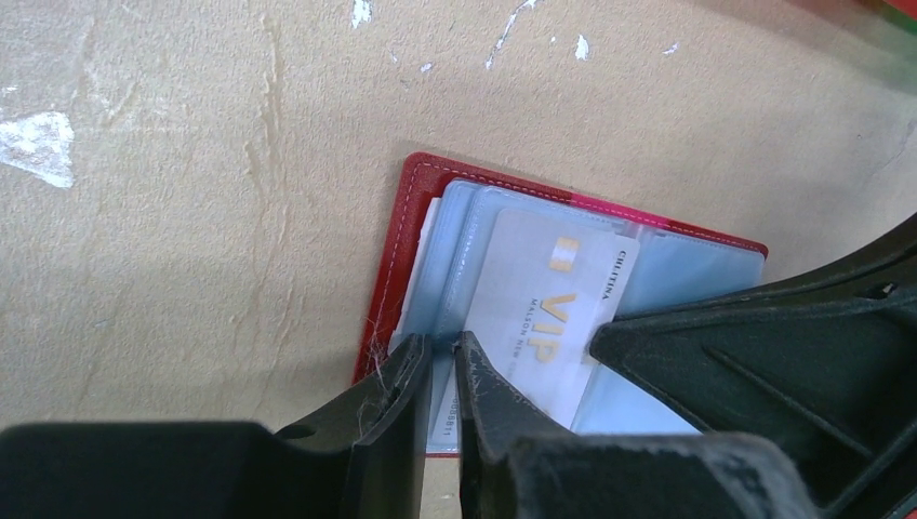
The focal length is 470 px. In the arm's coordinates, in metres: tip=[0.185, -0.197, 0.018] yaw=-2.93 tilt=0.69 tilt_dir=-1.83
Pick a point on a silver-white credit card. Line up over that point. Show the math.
Silver-white credit card: pixel (542, 293)
Where the gripper would land: (431, 330)
Gap right in the picture ≈ 0.037 m
Gap up in the picture ≈ 0.011 m
Picture right, in the arm's axes = (cos(yaw), sin(yaw)) = (cos(-2.93), sin(-2.93)) = (-0.978, -0.210)
Picture up, in the arm's axes = (-sin(yaw), cos(yaw)) = (0.210, -0.978)
Move = gap right * picture right + gap up * picture up = 0.037 * (-0.978, -0.210) + 0.011 * (0.210, -0.978) = (-0.034, -0.019) m
Goal = tip + move = (0.185, -0.197) + (-0.034, -0.019) = (0.151, -0.216) m
Distance to move = sqrt((-0.034)^2 + (-0.019)^2) = 0.039 m
Lined up already (within 0.02 m)? 0.039 >= 0.02, so no
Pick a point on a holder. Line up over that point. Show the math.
Holder: pixel (390, 281)
Where the gripper would land: (431, 330)
Gap right in the picture ≈ -0.014 m
Gap up in the picture ≈ 0.018 m
Picture right, in the arm's axes = (cos(yaw), sin(yaw)) = (cos(-2.93), sin(-2.93)) = (-0.978, -0.210)
Picture up, in the arm's axes = (-sin(yaw), cos(yaw)) = (0.210, -0.978)
Move = gap right * picture right + gap up * picture up = -0.014 * (-0.978, -0.210) + 0.018 * (0.210, -0.978) = (0.017, -0.015) m
Goal = tip + move = (0.185, -0.197) + (0.017, -0.015) = (0.202, -0.212) m
Distance to move = sqrt(0.017^2 + (-0.015)^2) = 0.023 m
Lined up already (within 0.02 m)? 0.023 >= 0.02, so no
